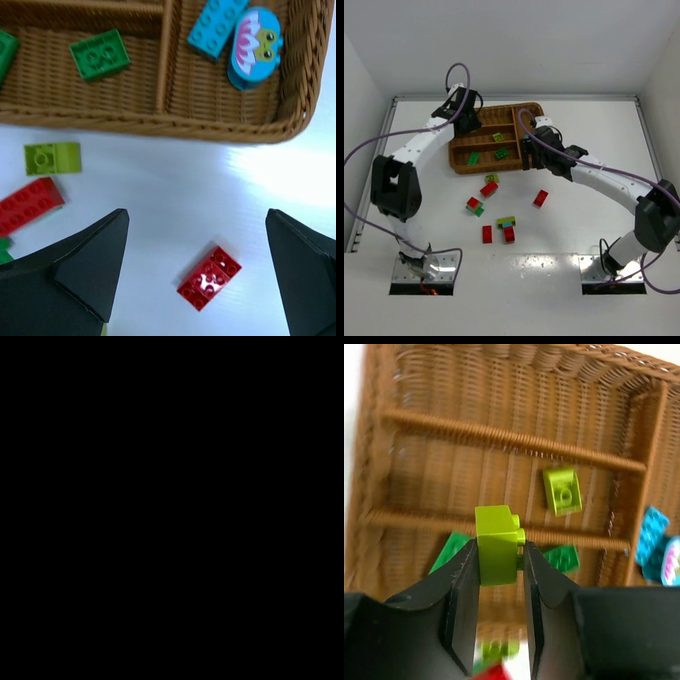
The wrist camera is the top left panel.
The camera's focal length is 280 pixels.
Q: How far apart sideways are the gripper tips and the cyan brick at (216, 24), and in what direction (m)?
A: Right by 0.018 m
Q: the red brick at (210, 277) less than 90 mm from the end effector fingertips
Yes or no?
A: No
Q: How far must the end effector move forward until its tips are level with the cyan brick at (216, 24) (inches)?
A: ~7.3 in
